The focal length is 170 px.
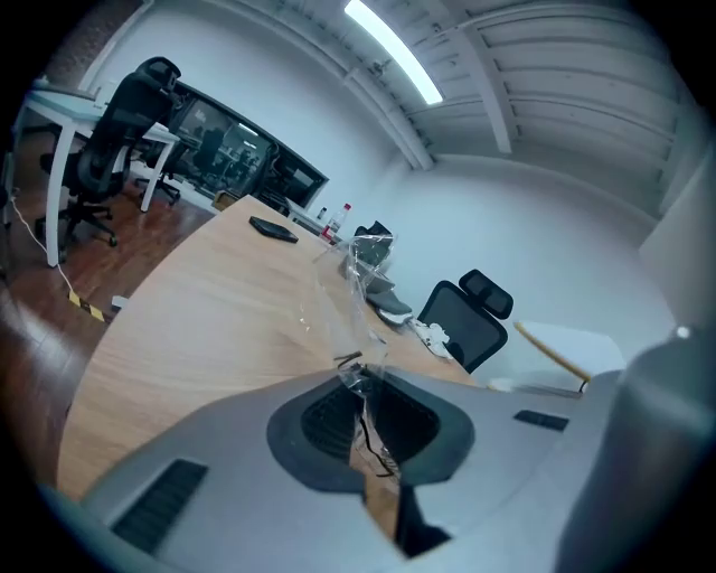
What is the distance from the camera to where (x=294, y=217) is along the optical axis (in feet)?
5.453

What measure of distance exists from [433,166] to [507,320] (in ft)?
7.740

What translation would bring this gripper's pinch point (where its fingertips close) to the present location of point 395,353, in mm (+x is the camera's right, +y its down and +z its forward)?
(61, 82, 205)

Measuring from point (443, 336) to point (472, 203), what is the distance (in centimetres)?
175.2

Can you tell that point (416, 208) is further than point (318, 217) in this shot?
No

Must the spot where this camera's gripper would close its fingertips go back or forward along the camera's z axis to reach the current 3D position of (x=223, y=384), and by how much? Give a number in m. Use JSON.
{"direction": "back", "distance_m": 0.025}

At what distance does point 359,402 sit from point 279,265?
0.271 meters

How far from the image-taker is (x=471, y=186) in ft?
5.274

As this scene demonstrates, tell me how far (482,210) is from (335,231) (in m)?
1.600

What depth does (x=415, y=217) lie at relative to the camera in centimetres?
205.7

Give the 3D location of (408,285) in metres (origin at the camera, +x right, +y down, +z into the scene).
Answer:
(0.528, 0.016, 1.806)

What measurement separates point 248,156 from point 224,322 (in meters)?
2.945

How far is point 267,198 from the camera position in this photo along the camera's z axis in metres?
2.097

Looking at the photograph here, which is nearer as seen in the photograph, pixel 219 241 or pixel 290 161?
pixel 219 241

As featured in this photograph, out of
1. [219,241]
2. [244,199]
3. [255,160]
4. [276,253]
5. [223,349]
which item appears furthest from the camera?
[255,160]

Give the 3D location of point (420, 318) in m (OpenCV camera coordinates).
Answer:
(0.357, 0.204, 0.973)

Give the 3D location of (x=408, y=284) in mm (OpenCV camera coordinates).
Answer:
(530, 3, 1812)

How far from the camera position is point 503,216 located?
126.8cm

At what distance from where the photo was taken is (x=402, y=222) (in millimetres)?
2194

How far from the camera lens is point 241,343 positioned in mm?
122

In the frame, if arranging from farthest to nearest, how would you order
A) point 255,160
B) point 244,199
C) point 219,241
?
point 255,160
point 244,199
point 219,241

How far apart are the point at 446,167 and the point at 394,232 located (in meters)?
1.247

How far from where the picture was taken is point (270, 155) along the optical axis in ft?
6.119

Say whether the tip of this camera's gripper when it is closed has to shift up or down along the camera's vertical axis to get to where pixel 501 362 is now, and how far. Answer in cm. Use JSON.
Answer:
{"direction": "down", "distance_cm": 52.7}

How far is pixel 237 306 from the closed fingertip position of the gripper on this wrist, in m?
0.144

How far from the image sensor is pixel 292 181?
90.22 inches

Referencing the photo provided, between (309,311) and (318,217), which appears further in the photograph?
(318,217)
